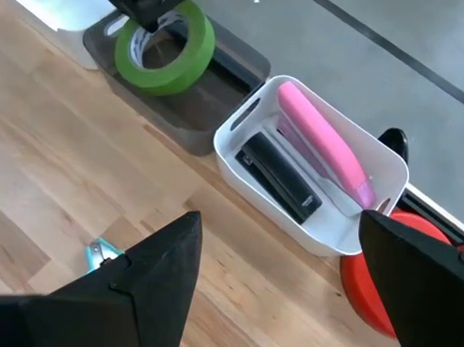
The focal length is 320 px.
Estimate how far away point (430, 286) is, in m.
0.07
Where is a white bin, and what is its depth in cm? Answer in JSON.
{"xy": [327, 218], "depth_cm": 40.3}
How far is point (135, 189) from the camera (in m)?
0.39
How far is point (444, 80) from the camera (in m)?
1.71
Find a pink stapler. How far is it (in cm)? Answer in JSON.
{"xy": [305, 129], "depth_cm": 37.3}
